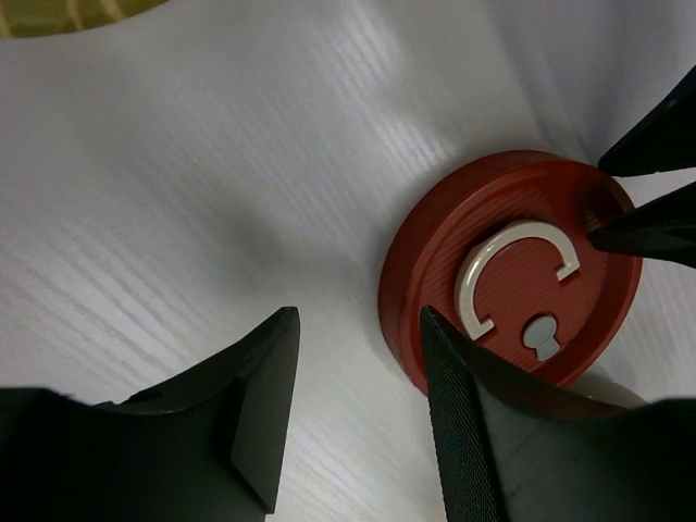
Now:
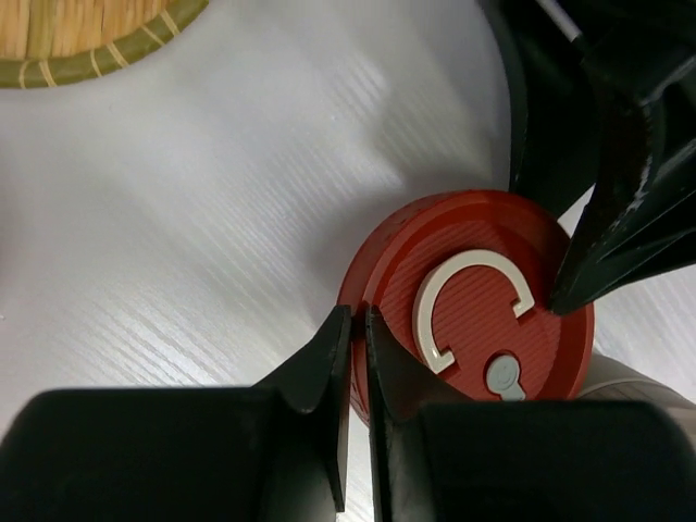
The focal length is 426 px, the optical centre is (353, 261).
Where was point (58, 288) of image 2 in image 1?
[11, 300]
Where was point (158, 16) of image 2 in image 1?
out of view
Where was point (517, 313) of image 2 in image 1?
moved
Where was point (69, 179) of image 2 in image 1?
[27, 162]
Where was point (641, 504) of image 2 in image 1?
on the gripper
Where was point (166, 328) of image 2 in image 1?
[153, 349]
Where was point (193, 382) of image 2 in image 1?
hidden
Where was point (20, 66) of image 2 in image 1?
out of view
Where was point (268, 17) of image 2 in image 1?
out of view
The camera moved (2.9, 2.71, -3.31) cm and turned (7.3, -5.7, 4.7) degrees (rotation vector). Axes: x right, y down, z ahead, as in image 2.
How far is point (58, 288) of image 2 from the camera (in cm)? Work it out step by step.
In image 1: (11, 300)
Lens distortion: small
With the camera's turn undone = (11, 300) rotated by (-7.3, 5.7, -4.7) degrees = (75, 376)
Shift in y = 376 - 288 = 88 px
Pixels from centre = 376 - 261 = 115 px
Depth = (focal length * move down - pixels from centre * move ahead) / shift = (426 * 2.71 - 115 * (-3.31)) / 88 = (1154.46 - (-380.65)) / 88 = 1535.11 / 88 = 17.4 cm
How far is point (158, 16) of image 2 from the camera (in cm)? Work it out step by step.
In image 1: out of view, so can't triangulate
Depth by eye ~ 14.1 cm
